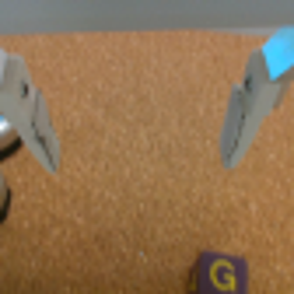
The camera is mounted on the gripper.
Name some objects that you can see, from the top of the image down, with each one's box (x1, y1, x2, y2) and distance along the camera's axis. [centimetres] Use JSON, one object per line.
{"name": "silver metal can", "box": [0, 116, 18, 150], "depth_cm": 33.0}
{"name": "purple letter block", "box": [189, 252, 248, 294], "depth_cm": 26.5}

